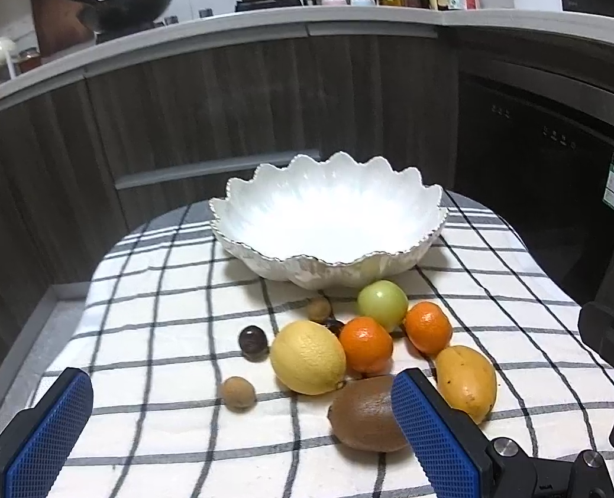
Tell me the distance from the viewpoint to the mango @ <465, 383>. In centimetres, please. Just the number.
23.4

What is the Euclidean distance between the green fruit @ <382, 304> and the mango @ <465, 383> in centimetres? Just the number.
10.4

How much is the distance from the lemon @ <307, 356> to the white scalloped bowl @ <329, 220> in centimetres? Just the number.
28.2

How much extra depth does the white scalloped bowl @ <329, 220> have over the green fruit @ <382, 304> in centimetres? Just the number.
19.7

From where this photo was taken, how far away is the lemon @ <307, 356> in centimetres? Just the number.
25.3

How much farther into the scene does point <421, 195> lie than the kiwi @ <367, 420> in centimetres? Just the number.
25.3

